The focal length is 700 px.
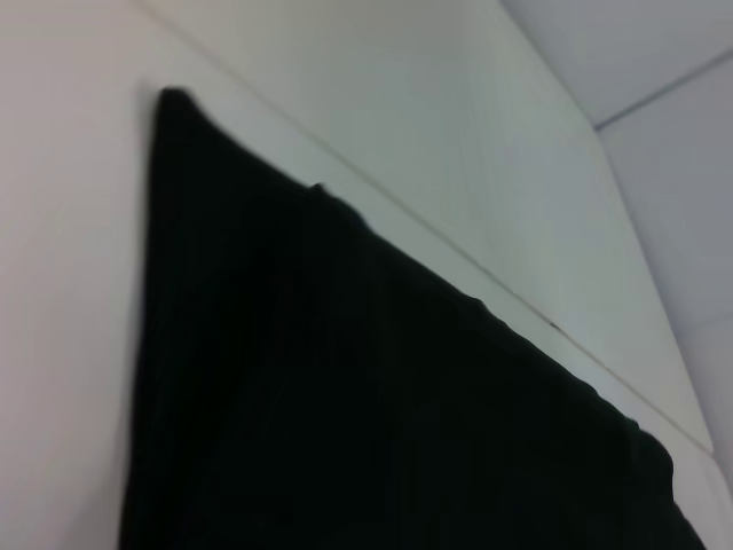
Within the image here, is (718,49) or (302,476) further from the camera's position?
(718,49)

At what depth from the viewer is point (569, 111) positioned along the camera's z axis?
1038 mm

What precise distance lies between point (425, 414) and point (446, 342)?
61mm

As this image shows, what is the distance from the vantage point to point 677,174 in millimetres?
1057

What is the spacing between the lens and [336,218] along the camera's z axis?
0.306 metres

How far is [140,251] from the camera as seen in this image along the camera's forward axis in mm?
238

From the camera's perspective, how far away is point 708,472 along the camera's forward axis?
2.640 ft

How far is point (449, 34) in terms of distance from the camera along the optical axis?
26.59 inches

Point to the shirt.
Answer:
[378,391]

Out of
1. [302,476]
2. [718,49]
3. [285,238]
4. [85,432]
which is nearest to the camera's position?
[85,432]

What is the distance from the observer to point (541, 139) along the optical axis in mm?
804

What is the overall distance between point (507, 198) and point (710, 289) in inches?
20.23

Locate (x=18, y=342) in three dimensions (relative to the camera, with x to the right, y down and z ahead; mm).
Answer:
(-91, 17, 189)

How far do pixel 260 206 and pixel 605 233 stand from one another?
0.676m

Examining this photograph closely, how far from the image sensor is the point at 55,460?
18.3cm

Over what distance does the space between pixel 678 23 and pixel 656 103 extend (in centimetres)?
13.8

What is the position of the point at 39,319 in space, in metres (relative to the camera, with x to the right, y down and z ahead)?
(-0.089, 0.011, 0.197)

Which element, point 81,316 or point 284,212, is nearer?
point 81,316
